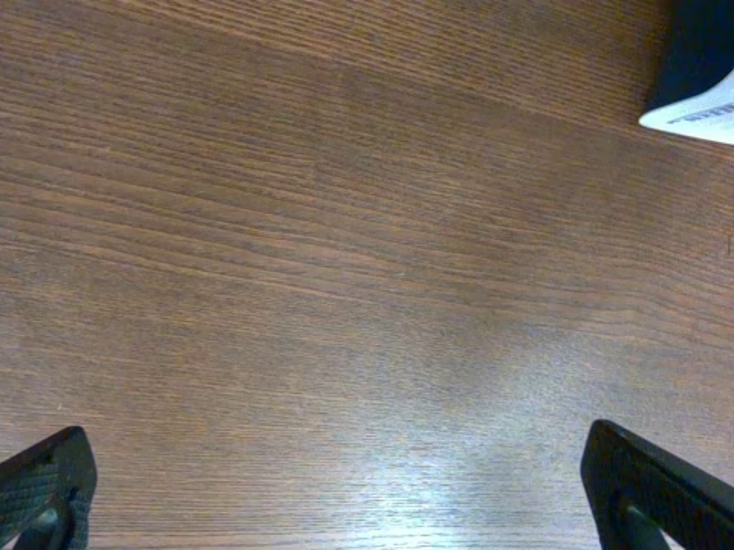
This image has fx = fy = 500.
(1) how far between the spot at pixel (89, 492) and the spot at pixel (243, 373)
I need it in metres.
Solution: 0.148 m
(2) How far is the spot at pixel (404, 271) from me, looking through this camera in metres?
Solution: 0.248 m
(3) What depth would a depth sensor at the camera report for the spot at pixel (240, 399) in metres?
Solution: 0.242 m
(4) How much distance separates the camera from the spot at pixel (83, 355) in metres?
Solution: 0.219 m
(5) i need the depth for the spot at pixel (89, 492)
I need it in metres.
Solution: 0.092 m
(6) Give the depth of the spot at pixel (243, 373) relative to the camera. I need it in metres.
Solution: 0.239 m
